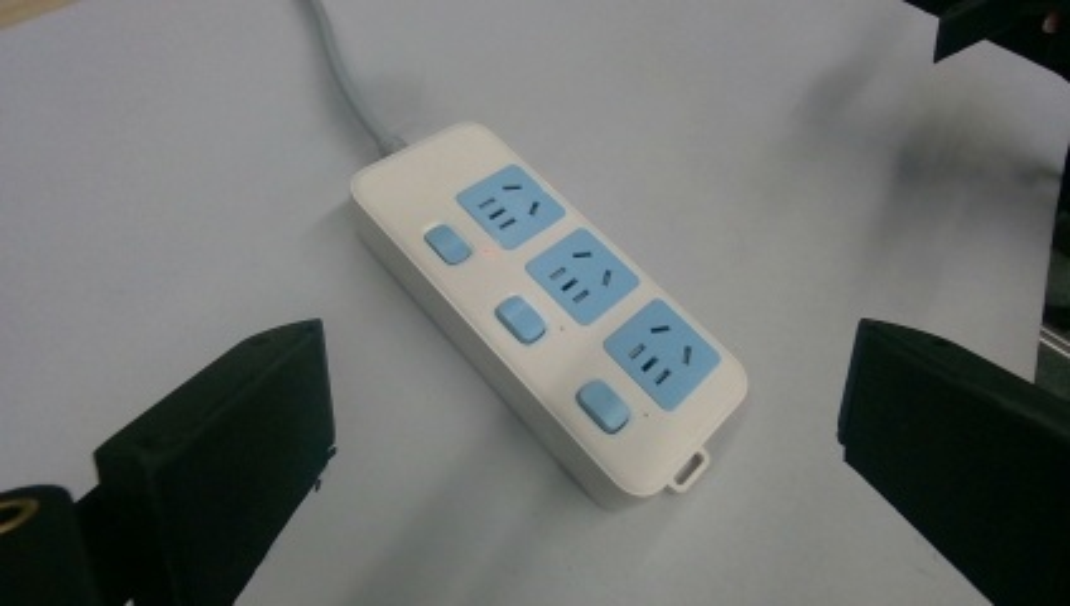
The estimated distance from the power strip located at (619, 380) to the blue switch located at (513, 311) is 44 millimeters.
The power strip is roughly 72 millimeters across.
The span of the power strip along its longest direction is 175 millimeters.
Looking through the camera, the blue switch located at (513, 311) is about 196 millimeters away.
